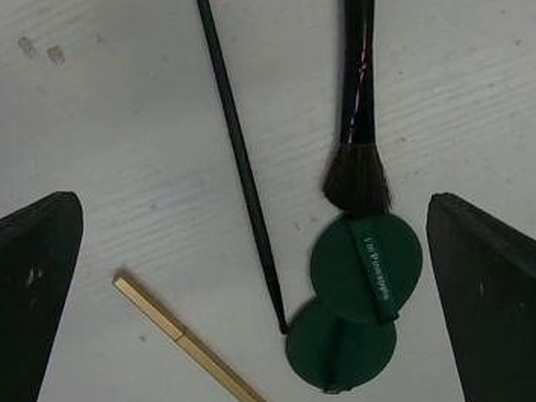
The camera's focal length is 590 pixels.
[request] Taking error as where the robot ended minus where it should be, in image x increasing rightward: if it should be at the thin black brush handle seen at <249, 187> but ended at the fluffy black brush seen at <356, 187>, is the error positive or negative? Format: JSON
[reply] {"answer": "positive"}
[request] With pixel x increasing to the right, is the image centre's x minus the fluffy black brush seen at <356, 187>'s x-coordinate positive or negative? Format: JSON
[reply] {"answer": "negative"}
